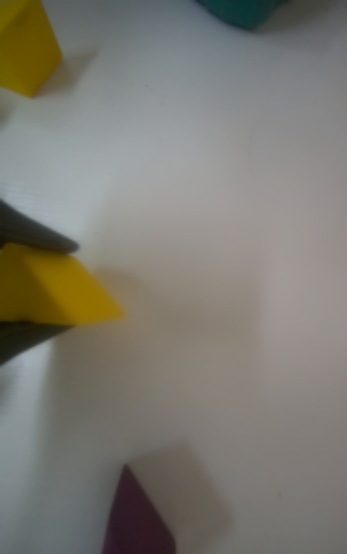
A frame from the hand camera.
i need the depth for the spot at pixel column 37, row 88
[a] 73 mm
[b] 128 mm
b
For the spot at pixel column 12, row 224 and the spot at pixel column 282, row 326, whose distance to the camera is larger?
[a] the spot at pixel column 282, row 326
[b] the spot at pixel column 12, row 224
a
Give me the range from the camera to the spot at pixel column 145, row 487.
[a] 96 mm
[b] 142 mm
a
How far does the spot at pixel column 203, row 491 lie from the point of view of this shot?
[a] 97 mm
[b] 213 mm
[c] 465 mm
a
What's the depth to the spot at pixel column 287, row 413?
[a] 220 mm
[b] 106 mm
b
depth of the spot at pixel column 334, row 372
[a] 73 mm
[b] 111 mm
b
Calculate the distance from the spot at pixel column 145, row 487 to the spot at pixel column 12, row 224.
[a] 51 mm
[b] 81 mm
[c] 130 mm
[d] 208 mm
c
